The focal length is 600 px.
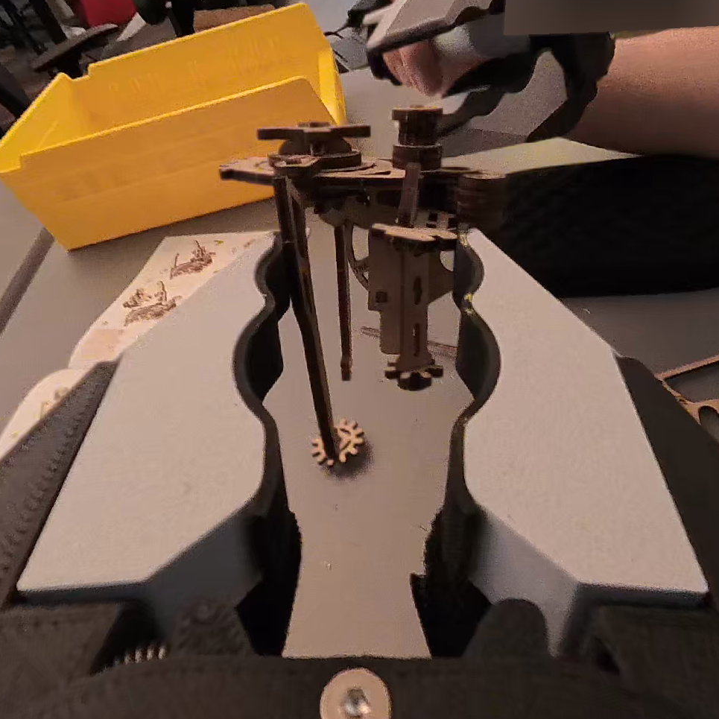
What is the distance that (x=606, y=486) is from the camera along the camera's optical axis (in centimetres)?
7.5

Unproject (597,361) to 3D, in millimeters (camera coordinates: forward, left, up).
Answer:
(92, -37, 1)

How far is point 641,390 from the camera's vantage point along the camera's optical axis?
88 mm

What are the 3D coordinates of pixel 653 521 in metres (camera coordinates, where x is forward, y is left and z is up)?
(0.071, -0.034, -0.018)

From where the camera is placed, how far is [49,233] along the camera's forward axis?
601mm

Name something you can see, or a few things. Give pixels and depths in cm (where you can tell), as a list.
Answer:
- instruction booklet (156,293): 47.5 cm
- small loose gear (341,441)
- yellow bin (163,131): 47.0 cm
- dark wooden model (357,193): 14.7 cm

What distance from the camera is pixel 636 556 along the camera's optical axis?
6.8cm

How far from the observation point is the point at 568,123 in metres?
0.25

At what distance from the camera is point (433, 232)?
14.0 cm

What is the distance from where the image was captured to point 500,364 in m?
0.09

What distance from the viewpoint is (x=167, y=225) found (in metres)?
0.55
